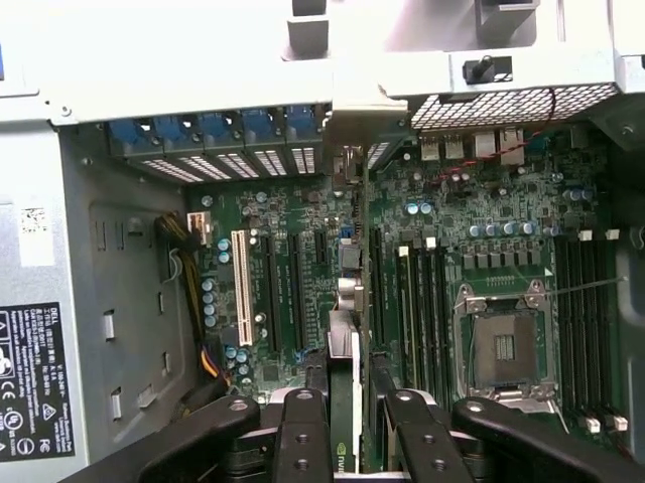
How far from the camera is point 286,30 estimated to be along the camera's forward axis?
318 millimetres

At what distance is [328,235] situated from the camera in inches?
12.02

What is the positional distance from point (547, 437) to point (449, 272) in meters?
0.23

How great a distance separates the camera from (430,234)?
30.1 centimetres

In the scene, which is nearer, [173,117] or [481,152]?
[173,117]

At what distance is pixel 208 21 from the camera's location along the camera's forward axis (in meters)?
0.32

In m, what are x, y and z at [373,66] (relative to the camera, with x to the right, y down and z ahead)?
(0.020, -0.070, 0.154)

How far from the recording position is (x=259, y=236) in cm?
30.1

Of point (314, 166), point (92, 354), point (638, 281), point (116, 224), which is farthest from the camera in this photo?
point (638, 281)

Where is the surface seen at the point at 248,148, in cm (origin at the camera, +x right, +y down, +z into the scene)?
(-3.7, -5.0, 20.2)

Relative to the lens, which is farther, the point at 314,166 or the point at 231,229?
the point at 231,229

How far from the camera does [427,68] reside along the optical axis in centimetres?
15.5

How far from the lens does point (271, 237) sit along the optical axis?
29.7cm

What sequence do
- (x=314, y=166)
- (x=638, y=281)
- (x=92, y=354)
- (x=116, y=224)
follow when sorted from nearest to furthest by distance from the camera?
(x=92, y=354) < (x=116, y=224) < (x=314, y=166) < (x=638, y=281)

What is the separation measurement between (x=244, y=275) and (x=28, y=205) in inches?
5.96

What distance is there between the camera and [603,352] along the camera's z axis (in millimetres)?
303

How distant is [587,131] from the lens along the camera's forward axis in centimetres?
27.9

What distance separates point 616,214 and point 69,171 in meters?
0.36

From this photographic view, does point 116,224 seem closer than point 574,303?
Yes

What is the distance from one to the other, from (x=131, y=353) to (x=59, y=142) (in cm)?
11.0

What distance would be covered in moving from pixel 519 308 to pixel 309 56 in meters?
0.26

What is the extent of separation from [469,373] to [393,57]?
9.67 inches

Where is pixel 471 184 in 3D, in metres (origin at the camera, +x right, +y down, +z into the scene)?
(0.115, -0.048, 0.305)
